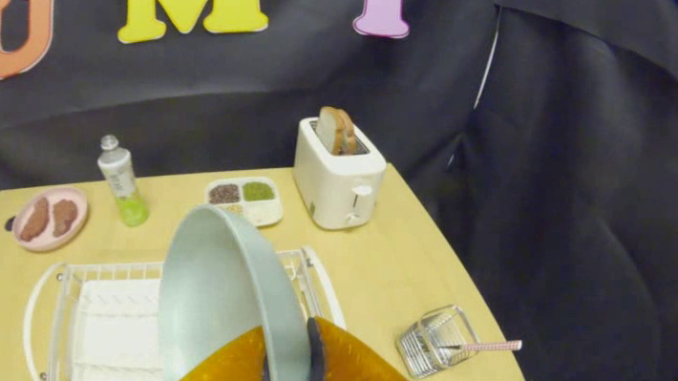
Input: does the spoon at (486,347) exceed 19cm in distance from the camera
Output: yes
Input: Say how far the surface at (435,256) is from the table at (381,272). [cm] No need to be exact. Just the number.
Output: 13
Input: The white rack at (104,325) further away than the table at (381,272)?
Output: no
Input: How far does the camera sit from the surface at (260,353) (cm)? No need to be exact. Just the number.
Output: 10
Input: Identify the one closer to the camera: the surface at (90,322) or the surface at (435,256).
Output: surface at (90,322)
